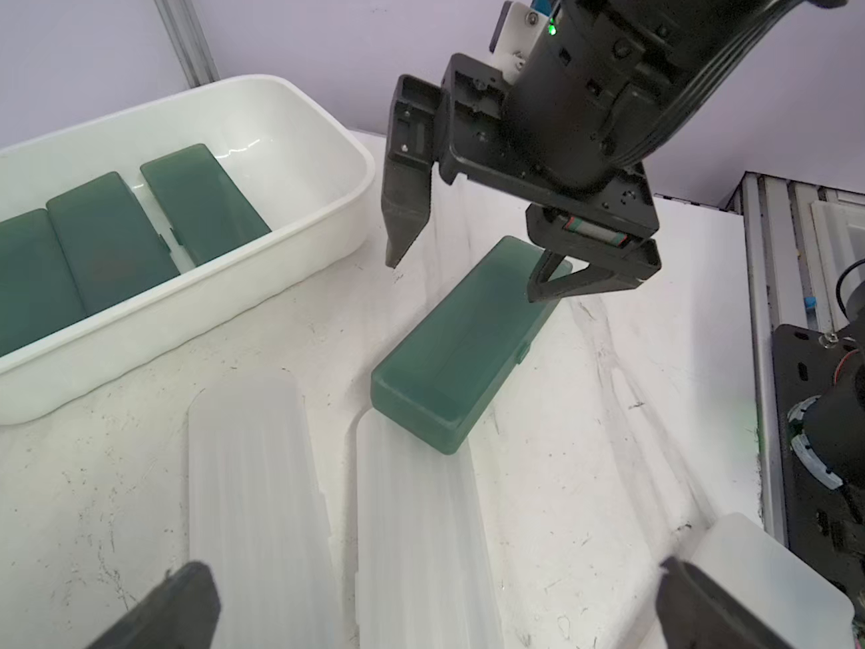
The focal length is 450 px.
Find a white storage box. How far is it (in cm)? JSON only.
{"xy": [297, 163], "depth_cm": 49.1}
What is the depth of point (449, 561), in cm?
26.2
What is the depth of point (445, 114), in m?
0.194
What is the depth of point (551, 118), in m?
0.178
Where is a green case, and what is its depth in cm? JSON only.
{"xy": [439, 377], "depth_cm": 29.4}
